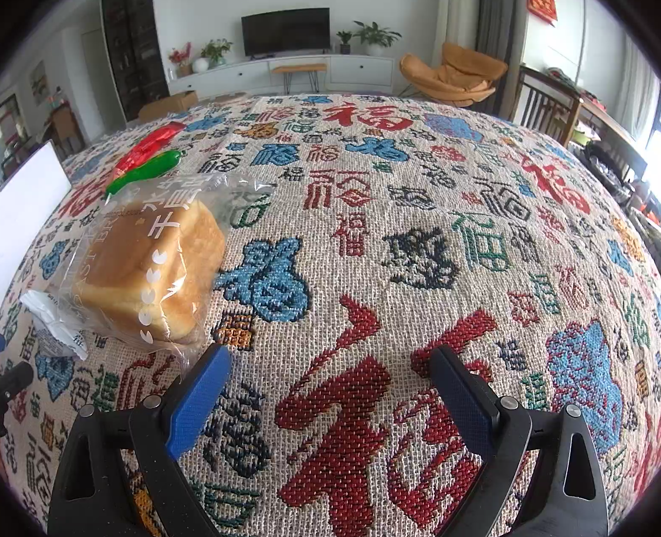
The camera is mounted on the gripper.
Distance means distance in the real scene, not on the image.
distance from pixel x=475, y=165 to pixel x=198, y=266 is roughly 27 centimeters
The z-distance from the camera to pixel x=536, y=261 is 15 centimeters.
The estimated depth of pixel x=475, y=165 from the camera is 23 centimeters.
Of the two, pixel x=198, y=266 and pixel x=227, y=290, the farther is pixel x=227, y=290.
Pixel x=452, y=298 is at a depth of 13 centimeters.
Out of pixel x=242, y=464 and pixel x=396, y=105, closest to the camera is pixel x=242, y=464.
